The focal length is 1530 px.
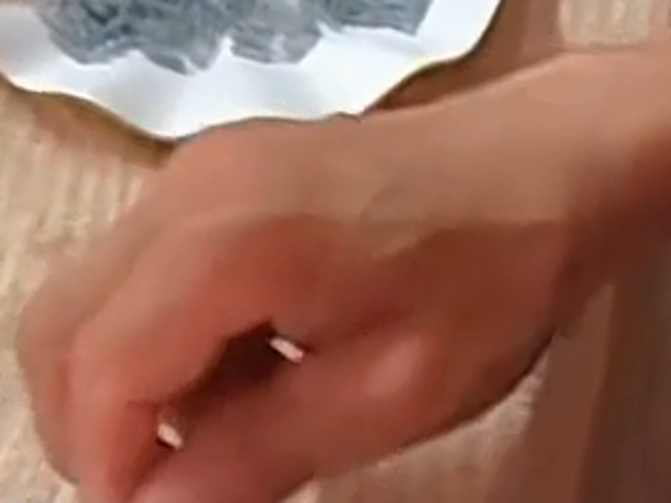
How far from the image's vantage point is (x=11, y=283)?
1.377 ft

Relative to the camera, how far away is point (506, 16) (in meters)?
0.469

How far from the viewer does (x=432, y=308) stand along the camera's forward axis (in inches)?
11.43

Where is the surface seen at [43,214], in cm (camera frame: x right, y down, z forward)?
(-8.3, -1.1, 43.6)

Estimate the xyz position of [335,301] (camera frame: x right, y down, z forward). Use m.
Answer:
(0.000, 0.009, 0.290)

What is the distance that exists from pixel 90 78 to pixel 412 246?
0.617 feet

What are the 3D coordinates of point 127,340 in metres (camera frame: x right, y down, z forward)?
(-0.039, 0.016, 0.287)

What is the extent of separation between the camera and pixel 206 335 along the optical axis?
28.9cm

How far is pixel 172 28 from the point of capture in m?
0.467

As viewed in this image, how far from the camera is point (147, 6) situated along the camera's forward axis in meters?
0.469

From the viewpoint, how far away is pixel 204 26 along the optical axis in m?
0.470

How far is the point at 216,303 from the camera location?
28.7 centimetres

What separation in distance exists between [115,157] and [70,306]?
14.0 centimetres

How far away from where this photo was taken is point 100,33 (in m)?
0.460
